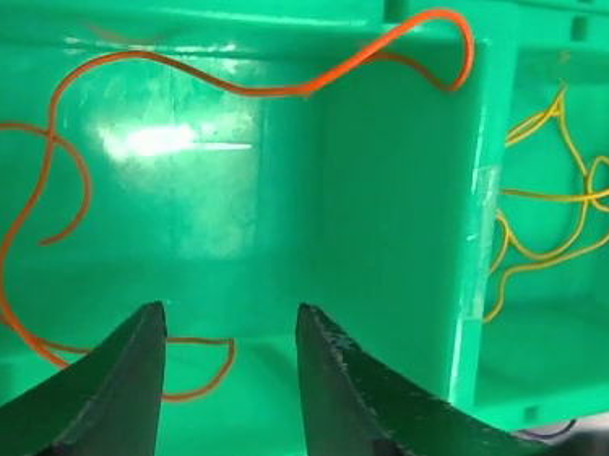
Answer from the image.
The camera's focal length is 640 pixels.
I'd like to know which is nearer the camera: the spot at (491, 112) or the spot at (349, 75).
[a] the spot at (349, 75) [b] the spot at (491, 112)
[b] the spot at (491, 112)
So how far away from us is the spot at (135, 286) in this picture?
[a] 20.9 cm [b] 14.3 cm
[a] 20.9 cm
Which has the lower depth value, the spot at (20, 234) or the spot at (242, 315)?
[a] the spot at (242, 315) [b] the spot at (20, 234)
[b] the spot at (20, 234)
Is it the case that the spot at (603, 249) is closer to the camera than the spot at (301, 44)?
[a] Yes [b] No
[b] No
